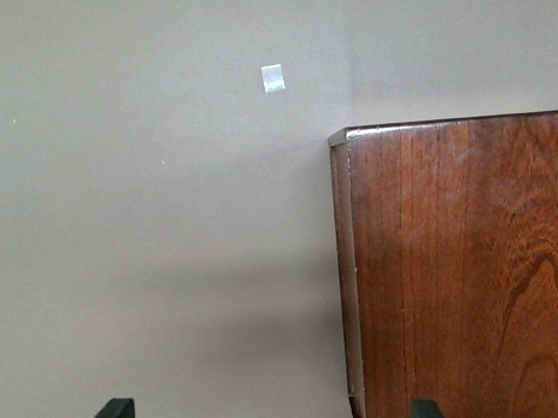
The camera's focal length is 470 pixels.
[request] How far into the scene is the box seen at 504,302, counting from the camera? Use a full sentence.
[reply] The distance between the lens and the box seen at 504,302 is 14.7 inches.
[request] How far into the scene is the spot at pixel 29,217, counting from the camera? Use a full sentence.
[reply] The distance between the lens and the spot at pixel 29,217 is 23.3 inches.
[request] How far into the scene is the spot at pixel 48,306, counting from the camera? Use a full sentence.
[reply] The distance between the lens and the spot at pixel 48,306 is 23.8 inches.
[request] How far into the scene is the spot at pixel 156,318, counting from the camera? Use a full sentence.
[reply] The distance between the lens and the spot at pixel 156,318 is 23.6 inches.
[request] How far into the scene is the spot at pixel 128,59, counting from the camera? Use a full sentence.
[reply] The distance between the lens and the spot at pixel 128,59 is 22.3 inches.
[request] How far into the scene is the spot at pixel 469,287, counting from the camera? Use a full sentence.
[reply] The distance between the lens and the spot at pixel 469,287 is 14.6 inches.
